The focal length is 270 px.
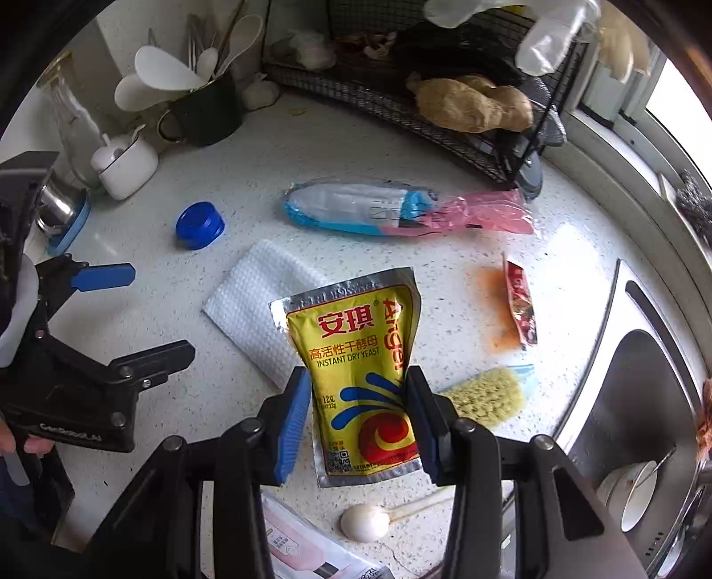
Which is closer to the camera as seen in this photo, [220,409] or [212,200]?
[220,409]

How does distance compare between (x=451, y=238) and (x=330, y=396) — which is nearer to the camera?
(x=330, y=396)

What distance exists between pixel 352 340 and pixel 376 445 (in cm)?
4.6

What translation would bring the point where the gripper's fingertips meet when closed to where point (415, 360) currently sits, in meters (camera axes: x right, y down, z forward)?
(0.037, 0.001, 0.045)

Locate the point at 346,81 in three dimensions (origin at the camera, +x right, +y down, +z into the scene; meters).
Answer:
(-0.012, -0.247, 0.230)

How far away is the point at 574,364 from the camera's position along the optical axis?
164 mm

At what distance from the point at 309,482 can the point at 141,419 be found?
0.154 m

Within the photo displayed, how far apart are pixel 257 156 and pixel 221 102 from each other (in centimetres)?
8.9

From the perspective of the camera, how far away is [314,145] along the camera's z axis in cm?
26.2

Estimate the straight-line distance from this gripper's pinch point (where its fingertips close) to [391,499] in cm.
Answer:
9.1

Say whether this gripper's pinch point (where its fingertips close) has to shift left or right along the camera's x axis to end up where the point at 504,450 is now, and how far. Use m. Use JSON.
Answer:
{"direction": "right", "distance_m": 0.044}

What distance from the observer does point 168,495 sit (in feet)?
0.136

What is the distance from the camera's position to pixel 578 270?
0.635 ft

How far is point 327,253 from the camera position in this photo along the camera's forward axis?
0.208 metres

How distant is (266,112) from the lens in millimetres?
303

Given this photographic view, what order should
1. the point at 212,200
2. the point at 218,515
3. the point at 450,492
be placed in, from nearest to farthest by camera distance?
the point at 218,515 → the point at 450,492 → the point at 212,200

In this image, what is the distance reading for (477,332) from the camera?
17.9 cm

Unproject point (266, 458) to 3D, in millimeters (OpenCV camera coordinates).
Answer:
(-26, 44, 66)

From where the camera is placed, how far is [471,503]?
0.044 metres

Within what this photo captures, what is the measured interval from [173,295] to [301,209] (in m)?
0.137

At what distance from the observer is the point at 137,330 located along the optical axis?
191 mm

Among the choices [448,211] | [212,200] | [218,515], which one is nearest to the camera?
[218,515]

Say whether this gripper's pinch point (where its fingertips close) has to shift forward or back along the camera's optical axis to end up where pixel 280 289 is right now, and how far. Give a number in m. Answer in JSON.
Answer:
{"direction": "forward", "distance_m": 0.068}

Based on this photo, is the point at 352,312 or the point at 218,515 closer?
the point at 218,515

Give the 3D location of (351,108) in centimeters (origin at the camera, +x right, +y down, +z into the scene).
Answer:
(-0.8, -25.5, 29.1)

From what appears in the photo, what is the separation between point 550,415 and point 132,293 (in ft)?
1.258

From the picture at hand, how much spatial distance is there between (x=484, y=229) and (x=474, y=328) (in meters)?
0.091
